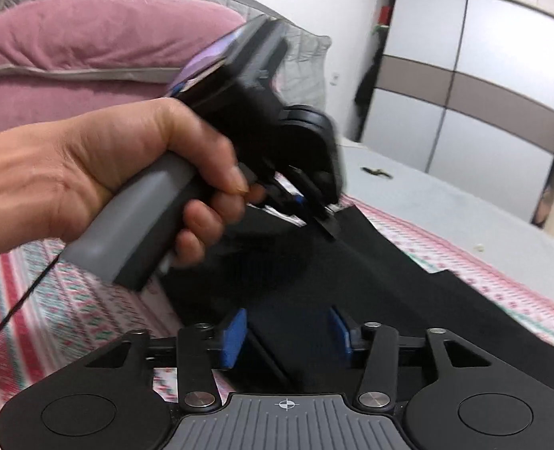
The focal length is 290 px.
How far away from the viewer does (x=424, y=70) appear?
6.011 ft

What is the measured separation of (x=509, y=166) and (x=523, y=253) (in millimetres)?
1393

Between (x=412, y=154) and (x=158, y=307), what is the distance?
7.214 feet

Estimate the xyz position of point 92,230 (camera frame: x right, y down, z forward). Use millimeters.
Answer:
(-85, 2, 119)

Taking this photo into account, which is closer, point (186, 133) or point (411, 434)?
point (411, 434)

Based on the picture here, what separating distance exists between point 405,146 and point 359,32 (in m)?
0.99

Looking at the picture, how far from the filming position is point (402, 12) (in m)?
1.80

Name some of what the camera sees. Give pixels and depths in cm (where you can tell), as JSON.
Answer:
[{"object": "black cable", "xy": [12, 307]}, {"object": "pink pillow", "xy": [87, 36], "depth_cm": 32.6}, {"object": "wardrobe", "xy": [466, 83], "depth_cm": 162.1}]

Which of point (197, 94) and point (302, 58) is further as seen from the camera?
point (302, 58)

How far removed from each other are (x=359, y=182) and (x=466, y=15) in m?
1.96

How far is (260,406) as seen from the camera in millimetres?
53

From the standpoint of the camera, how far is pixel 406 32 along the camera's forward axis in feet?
6.01

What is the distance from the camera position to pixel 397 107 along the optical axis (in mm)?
2056

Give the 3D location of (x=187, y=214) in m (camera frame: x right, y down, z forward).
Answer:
(-0.047, -0.006, 0.154)

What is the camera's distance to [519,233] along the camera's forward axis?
0.78 meters

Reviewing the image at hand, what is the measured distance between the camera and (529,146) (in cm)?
139.7

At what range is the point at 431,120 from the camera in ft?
6.18

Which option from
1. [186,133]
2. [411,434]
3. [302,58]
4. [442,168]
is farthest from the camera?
[442,168]
